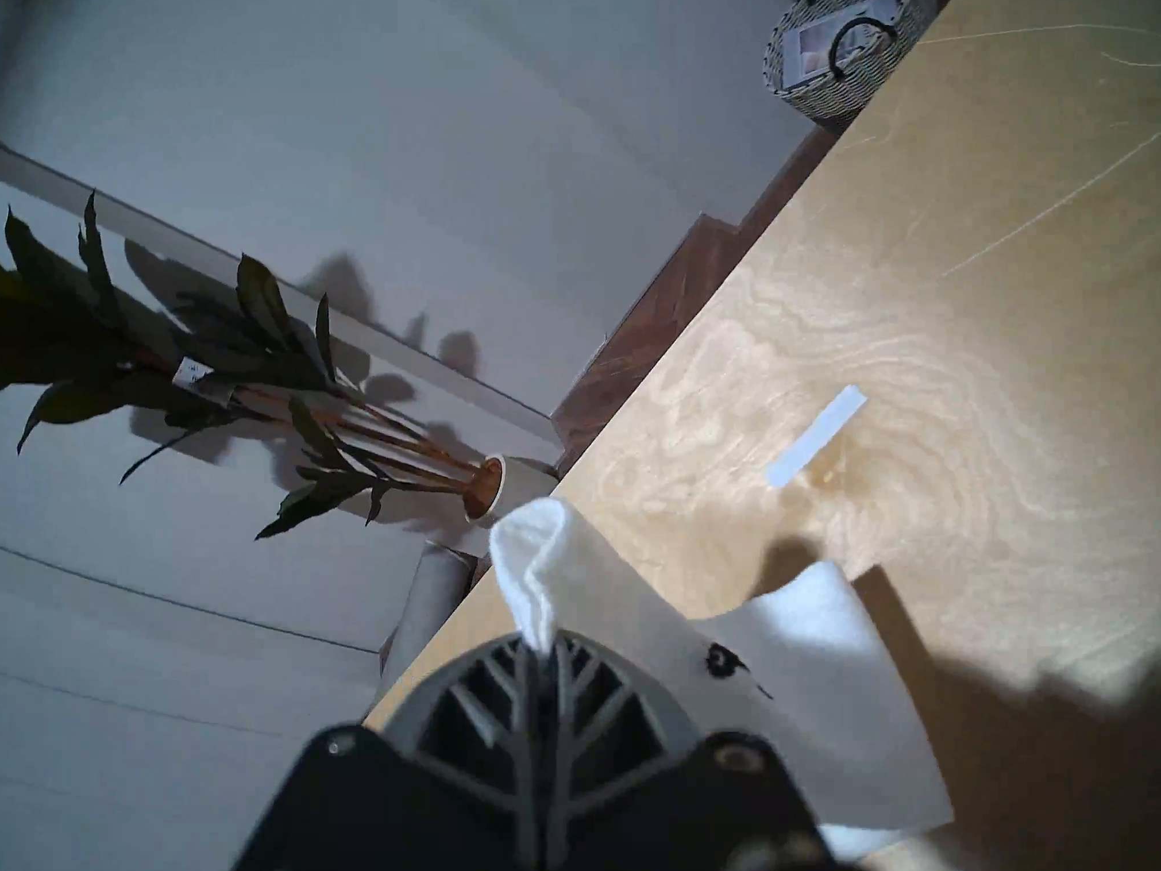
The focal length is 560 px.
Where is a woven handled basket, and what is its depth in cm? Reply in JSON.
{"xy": [843, 89], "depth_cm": 86.9}
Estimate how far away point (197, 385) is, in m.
1.166
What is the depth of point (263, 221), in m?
1.328
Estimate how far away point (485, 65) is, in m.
1.230
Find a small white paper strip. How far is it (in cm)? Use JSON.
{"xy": [852, 397], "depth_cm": 19.0}
